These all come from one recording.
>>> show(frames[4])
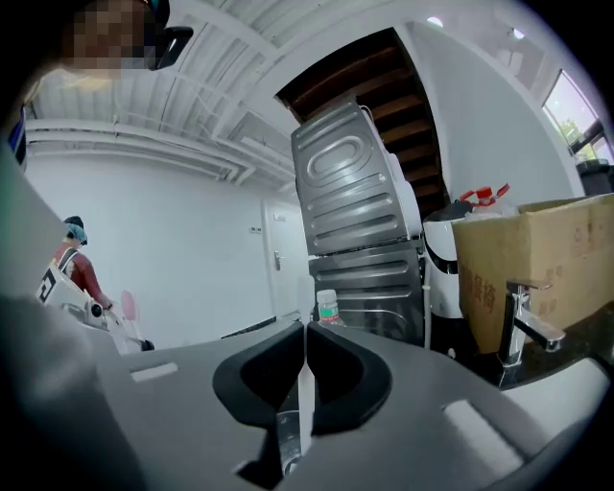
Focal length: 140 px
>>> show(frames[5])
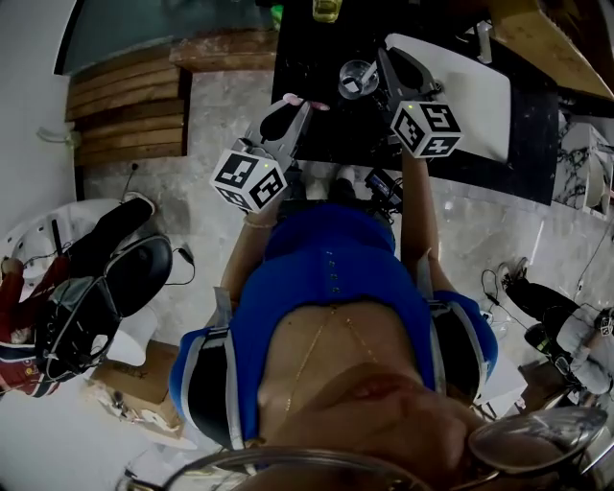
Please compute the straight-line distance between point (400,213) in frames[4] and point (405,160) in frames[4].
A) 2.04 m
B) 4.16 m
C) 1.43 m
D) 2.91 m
C

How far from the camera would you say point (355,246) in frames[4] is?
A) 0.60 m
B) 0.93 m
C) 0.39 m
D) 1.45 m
A

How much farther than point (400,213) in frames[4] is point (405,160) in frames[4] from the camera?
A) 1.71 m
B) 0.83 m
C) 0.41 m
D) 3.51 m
B

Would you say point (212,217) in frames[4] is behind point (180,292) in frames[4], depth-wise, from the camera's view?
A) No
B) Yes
B

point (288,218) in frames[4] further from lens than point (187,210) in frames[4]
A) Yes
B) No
A

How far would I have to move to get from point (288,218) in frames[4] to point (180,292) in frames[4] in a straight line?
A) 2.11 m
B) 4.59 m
A

